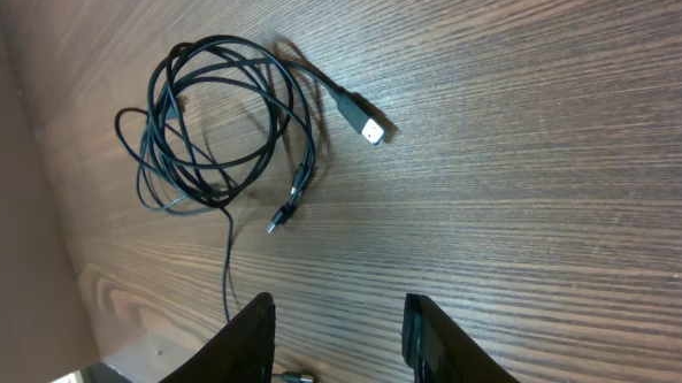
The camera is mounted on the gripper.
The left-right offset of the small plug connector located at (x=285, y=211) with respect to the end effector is 1.9 in left.
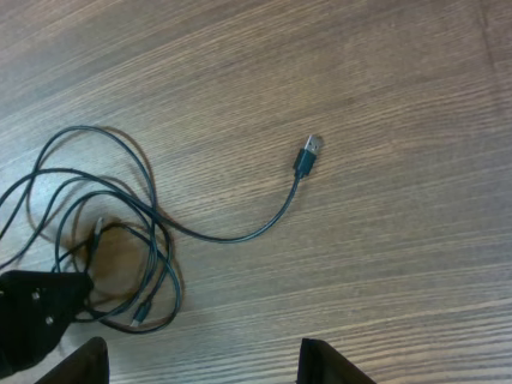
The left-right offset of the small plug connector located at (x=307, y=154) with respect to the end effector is 3.0 in right.
